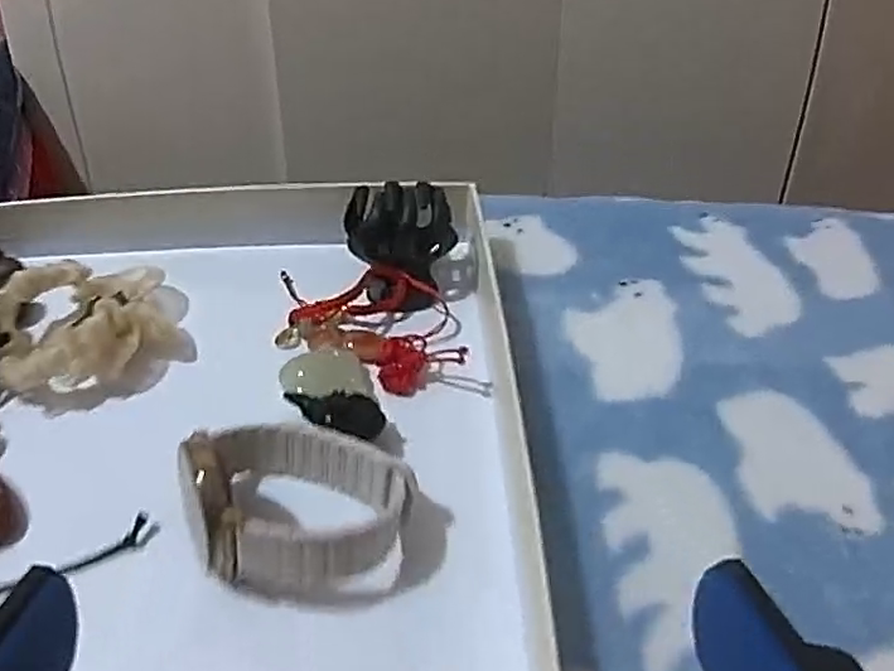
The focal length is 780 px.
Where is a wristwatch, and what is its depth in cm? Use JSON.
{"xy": [241, 548], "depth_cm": 22.2}
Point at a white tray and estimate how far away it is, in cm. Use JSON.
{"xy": [444, 638], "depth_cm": 23.0}
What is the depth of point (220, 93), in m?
1.068
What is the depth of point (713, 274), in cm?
35.4
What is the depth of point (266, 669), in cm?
22.3
